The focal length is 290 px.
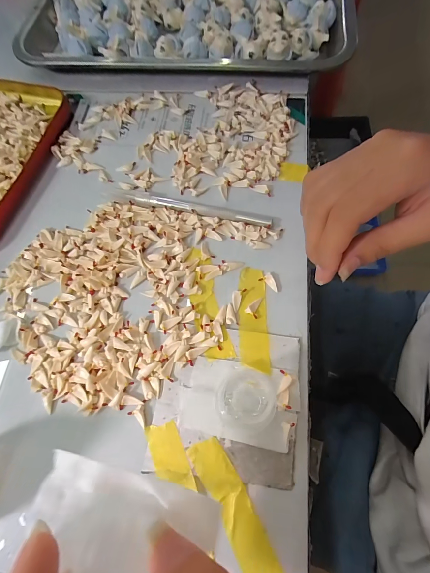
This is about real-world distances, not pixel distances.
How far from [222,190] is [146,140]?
0.310 feet

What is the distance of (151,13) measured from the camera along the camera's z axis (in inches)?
13.15

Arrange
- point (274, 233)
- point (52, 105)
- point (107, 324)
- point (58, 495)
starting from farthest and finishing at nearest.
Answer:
point (52, 105)
point (274, 233)
point (107, 324)
point (58, 495)

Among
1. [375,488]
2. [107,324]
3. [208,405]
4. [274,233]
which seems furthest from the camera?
[375,488]

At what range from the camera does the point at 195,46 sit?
0.990 ft

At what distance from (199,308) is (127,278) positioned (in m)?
0.06

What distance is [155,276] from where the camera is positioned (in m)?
0.22

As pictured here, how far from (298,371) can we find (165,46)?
1.105 ft

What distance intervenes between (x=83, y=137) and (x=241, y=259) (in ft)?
0.68

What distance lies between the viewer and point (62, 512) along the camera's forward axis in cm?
10.3

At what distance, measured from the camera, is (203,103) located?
30.3 centimetres

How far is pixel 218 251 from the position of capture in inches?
9.12

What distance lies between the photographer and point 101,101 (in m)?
0.32

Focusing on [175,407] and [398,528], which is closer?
[175,407]

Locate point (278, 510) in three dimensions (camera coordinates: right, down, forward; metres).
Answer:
(0.037, 0.130, 0.154)

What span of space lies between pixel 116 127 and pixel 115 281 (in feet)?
0.56

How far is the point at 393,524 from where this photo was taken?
0.24 meters

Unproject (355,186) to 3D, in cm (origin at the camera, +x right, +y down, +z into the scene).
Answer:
(7.7, -5.4, 15.8)

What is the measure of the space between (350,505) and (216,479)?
0.22m

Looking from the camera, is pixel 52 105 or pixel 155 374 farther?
pixel 52 105

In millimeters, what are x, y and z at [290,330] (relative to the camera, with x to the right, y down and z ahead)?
(53, 32, 199)

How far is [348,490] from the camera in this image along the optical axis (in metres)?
0.28
